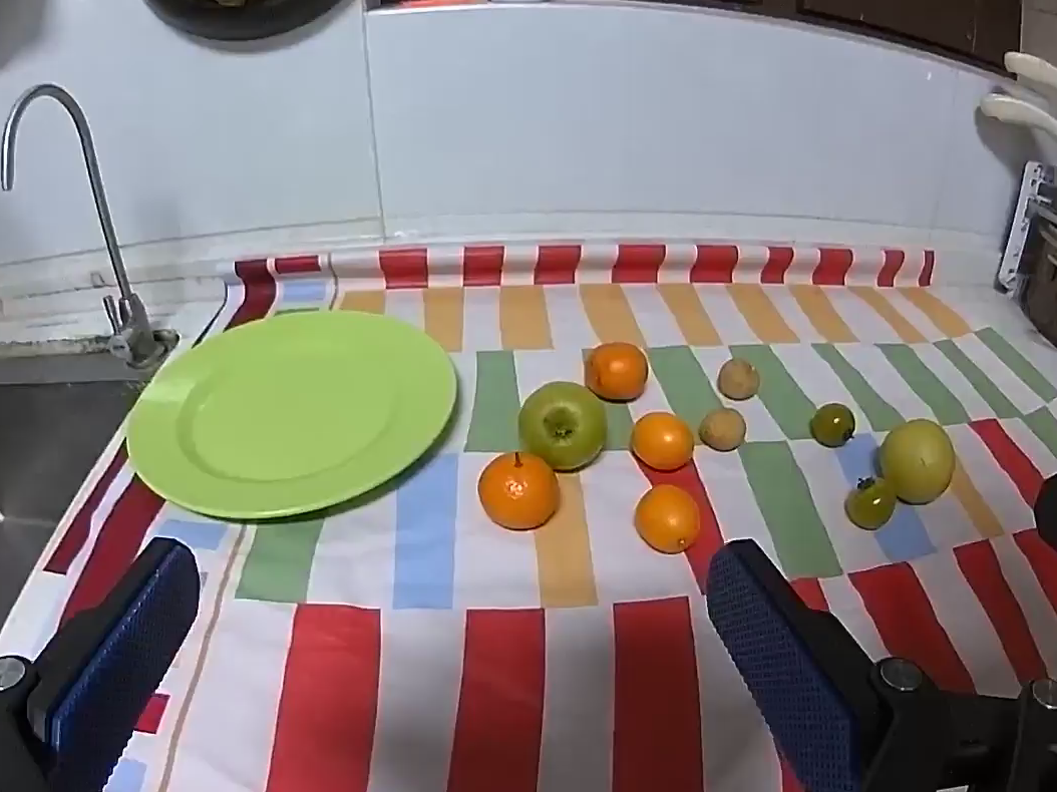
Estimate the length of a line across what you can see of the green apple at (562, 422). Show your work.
Physical size ≈ 5.0 cm
Edge pixels: (525, 399), (601, 448)
Size in pixels = √((601 - 525)² + (448 - 399)²) = 90 px
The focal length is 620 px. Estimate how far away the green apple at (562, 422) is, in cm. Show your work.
Distance = focal length × physical size / size in pixels = 620 × 5.0 / 90 = 34.4 cm
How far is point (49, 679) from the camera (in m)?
0.062
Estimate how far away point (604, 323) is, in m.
0.483
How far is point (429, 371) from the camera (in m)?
0.410
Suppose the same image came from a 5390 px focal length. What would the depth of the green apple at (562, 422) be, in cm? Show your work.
Distance = focal length × physical size / size in pixels = 5390 × 5.0 / 90 = 299.4 cm
